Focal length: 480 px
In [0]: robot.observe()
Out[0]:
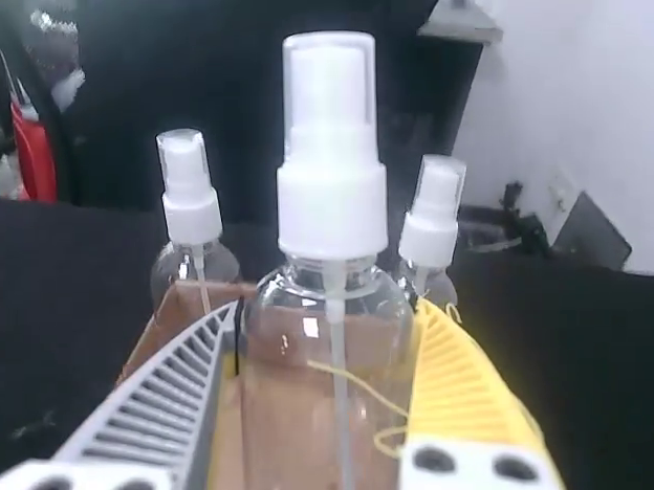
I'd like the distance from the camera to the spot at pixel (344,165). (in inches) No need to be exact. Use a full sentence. Measured from the camera, the spot at pixel (344,165) is 4in away.
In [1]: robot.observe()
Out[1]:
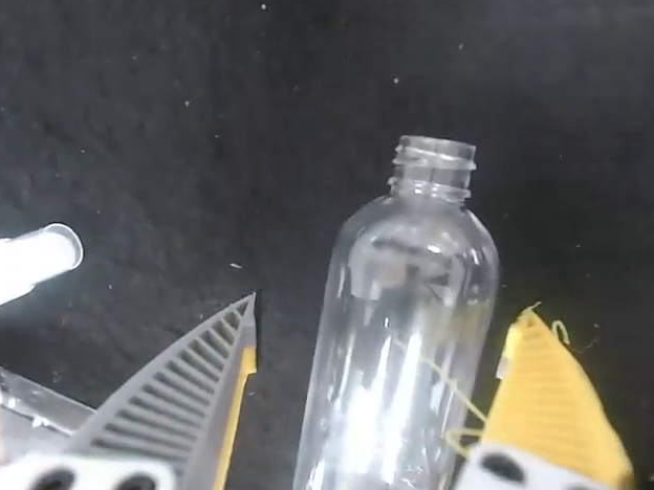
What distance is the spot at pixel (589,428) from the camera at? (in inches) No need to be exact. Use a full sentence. The spot at pixel (589,428) appears at a camera distance of 3in.
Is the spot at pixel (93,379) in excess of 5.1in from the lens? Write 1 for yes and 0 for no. 1
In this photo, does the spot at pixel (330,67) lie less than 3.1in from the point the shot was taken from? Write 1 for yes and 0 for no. 0
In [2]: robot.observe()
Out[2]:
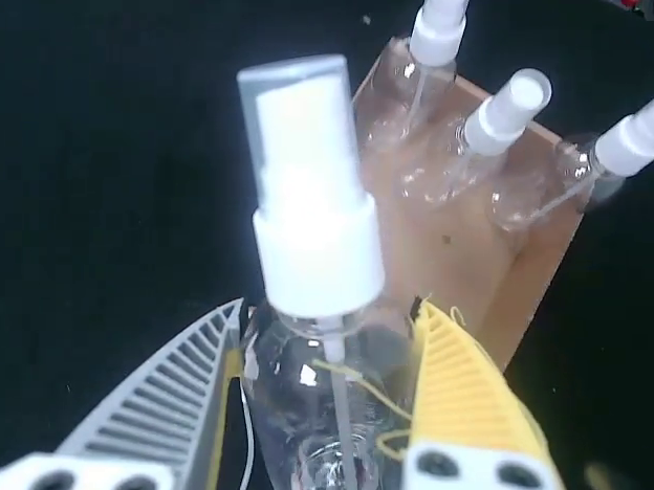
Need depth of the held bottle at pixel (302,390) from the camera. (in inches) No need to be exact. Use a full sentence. The distance from the camera to the held bottle at pixel (302,390) is 4in.
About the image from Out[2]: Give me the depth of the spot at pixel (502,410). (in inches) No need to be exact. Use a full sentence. Measured from the camera, the spot at pixel (502,410) is 3in away.
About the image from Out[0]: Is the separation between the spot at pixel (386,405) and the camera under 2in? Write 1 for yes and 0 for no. 0
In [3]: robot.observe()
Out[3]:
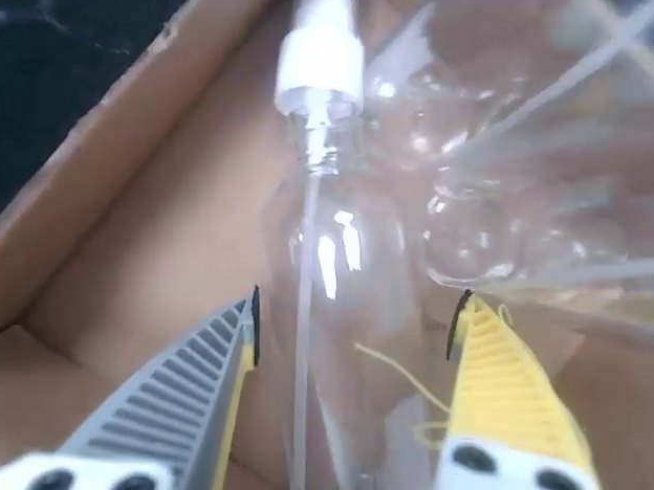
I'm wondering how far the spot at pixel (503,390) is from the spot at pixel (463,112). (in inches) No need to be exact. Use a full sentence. Measured point to point, the spot at pixel (463,112) and the spot at pixel (503,390) are 4in apart.
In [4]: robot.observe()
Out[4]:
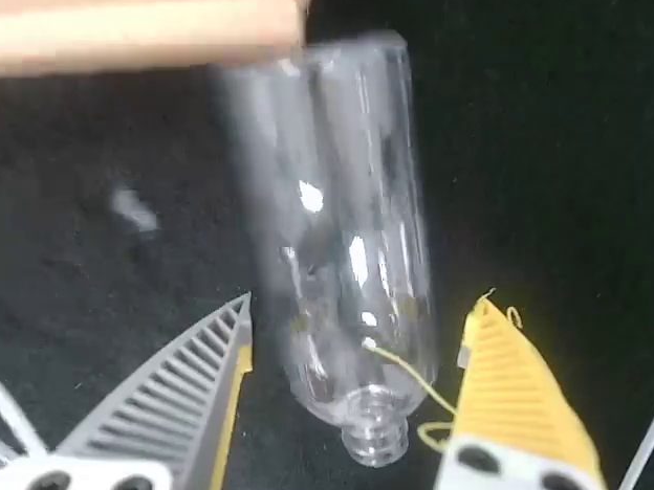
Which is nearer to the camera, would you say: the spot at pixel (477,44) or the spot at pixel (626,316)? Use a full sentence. Of the spot at pixel (477,44) and the spot at pixel (626,316), the lower depth value goes to the spot at pixel (477,44).
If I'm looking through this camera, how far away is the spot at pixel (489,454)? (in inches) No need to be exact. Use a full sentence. The camera is separated from the spot at pixel (489,454) by 3in.
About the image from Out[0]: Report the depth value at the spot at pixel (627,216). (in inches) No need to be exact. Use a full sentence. The range from the camera to the spot at pixel (627,216) is 46in.
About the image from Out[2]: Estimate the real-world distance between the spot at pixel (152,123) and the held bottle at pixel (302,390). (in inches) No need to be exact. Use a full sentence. As the crow flies, the spot at pixel (152,123) to the held bottle at pixel (302,390) is 11in.
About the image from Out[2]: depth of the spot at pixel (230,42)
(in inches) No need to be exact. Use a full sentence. The estimated depth of the spot at pixel (230,42) from the camera is 13in.
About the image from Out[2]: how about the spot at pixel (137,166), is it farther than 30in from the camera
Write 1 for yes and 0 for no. 0
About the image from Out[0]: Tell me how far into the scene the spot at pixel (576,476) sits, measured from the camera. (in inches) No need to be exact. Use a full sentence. Looking through the camera, the spot at pixel (576,476) is about 11in away.
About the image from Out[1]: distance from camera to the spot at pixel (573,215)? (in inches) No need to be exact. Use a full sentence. The spot at pixel (573,215) is at a depth of 5in.
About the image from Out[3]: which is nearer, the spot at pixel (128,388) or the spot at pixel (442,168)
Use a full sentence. Looking at the spot at pixel (128,388) and the spot at pixel (442,168), the camera sits closer to the spot at pixel (128,388).
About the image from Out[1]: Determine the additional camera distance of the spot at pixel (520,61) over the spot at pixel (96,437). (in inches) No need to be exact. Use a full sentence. The spot at pixel (520,61) is more remote from the camera than the spot at pixel (96,437) by 2in.
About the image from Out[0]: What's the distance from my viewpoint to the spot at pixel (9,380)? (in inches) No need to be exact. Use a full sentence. The photo places the spot at pixel (9,380) at a depth of 11in.
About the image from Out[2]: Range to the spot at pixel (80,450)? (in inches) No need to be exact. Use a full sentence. Seen from the camera, the spot at pixel (80,450) lies at a depth of 3in.
